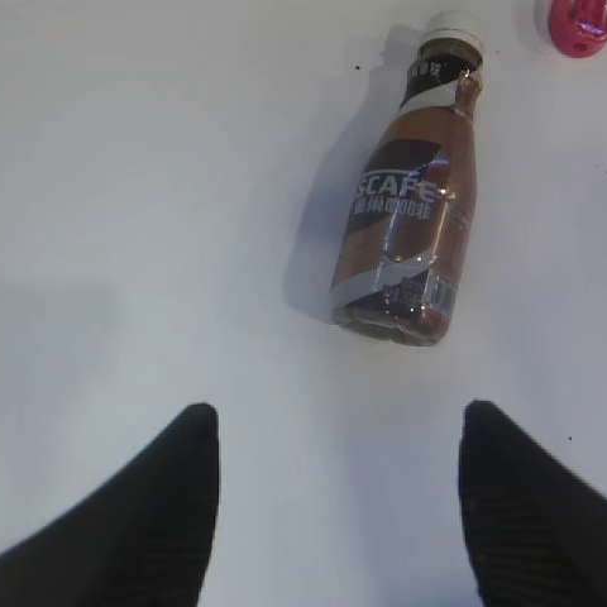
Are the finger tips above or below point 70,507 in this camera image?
Above.
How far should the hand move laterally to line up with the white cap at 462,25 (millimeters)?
Right: 61mm.
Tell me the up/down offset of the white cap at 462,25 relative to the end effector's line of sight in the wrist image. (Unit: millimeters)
Up: 80mm.
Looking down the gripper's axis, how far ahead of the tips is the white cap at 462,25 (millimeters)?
232mm.
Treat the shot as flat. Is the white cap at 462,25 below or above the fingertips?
Above.
